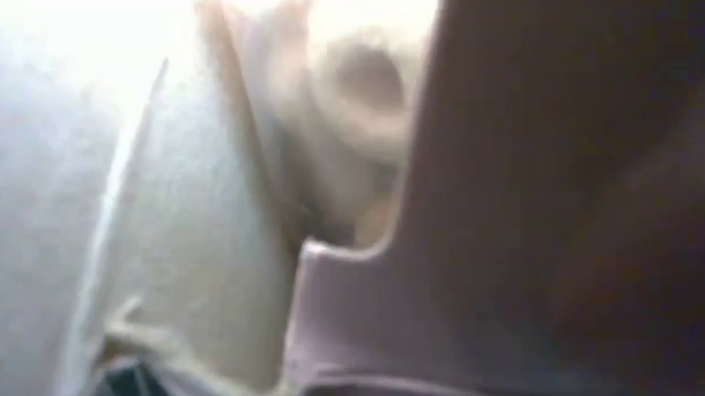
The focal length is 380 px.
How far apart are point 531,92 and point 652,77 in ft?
0.038

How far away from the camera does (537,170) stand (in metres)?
0.041

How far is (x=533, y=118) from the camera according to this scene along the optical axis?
40 mm

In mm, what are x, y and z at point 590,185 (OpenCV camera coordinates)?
(26, -1, 40)

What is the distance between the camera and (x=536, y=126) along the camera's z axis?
0.131ft

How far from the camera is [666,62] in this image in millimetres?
37

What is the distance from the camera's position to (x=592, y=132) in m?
0.039

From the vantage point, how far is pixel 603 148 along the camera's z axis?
3.9cm

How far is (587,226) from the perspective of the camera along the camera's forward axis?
4.0 centimetres

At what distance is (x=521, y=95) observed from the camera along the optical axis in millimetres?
40

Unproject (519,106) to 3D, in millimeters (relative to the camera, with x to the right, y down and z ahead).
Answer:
(18, -10, 40)

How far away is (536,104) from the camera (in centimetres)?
4.0

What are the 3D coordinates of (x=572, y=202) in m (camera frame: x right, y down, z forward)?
(0.024, 0.001, 0.040)
